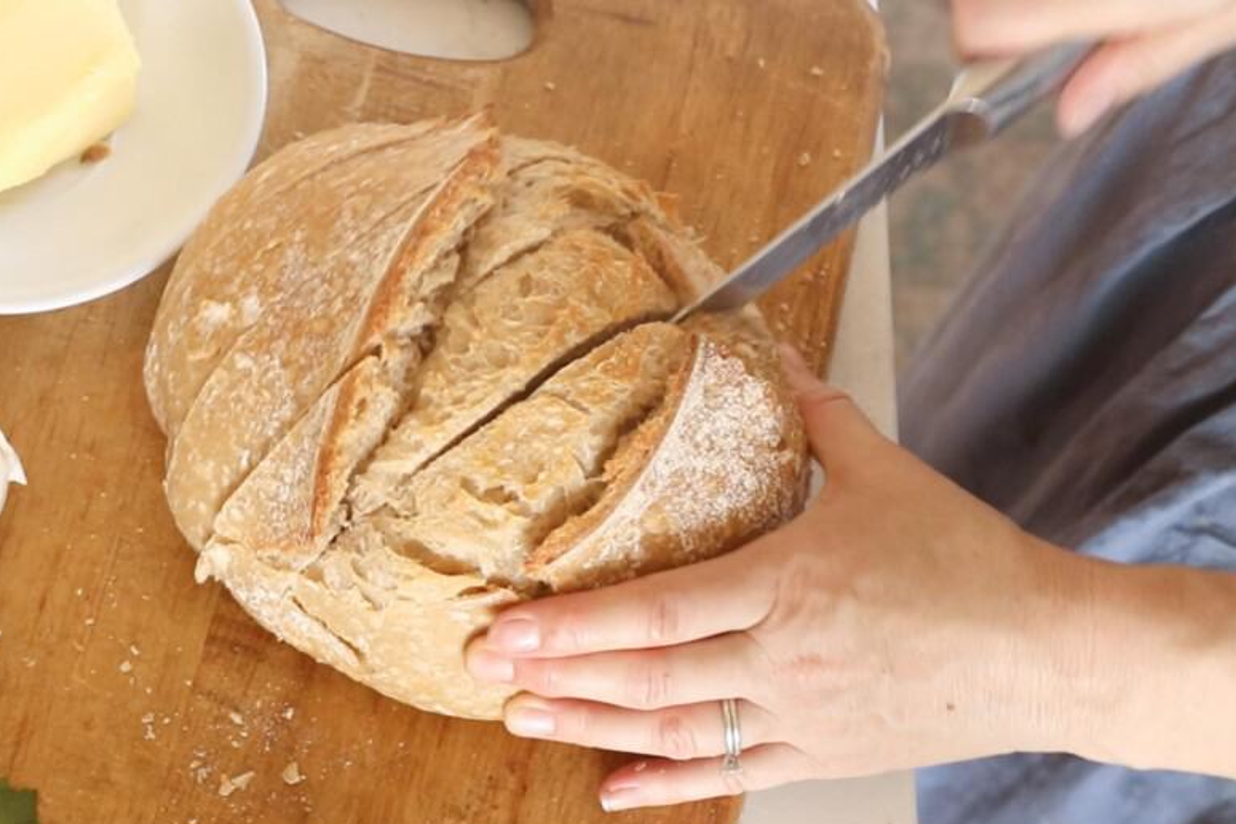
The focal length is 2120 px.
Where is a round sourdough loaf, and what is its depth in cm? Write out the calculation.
Location: (455, 396)
Endpoints: (146, 382), (794, 406)
Size in the image = √((794 − 146)² + (406 − 382)²) = 648 px
True size ≈ 20.1 cm
Distance from the camera = focal length × true size ÷ size in the image = 2120 × 20.1 ÷ 648 = 65.8 cm
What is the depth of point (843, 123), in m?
0.79
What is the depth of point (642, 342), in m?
0.65
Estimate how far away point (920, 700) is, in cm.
66.0
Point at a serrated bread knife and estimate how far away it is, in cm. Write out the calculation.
Location: (899, 162)
Endpoints: (671, 320), (1089, 45)
Size in the image = √((1089 − 671)² + (320 − 45)²) = 500 px
True size ≈ 14.4 cm
Distance from the camera = focal length × true size ÷ size in the image = 2120 × 14.4 ÷ 500 = 61.1 cm
